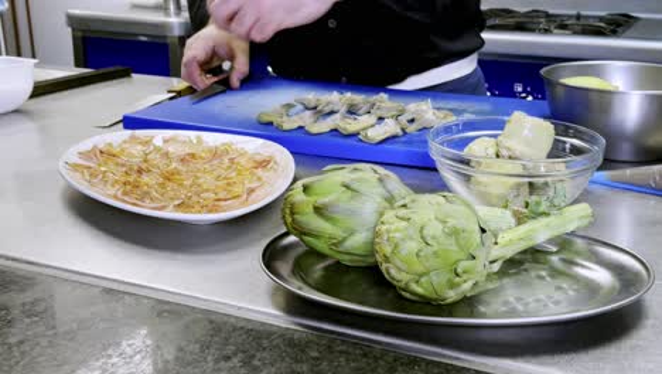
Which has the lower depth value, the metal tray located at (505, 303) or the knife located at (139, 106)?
the metal tray
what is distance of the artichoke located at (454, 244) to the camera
0.99 m
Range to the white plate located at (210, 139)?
1.51 m
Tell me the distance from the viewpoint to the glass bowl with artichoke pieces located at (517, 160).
1.21 m
